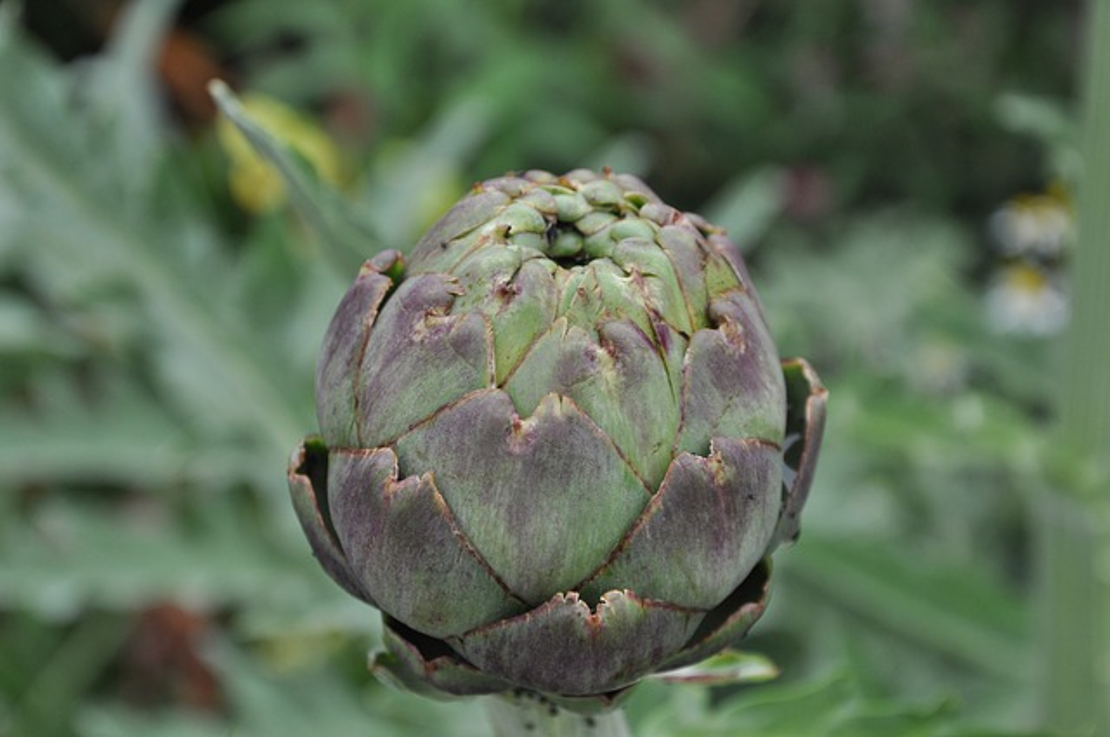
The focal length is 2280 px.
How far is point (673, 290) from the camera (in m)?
0.427
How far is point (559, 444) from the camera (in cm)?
41.2
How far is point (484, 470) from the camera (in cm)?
41.5
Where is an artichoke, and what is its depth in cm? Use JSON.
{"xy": [555, 441], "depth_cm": 41.2}
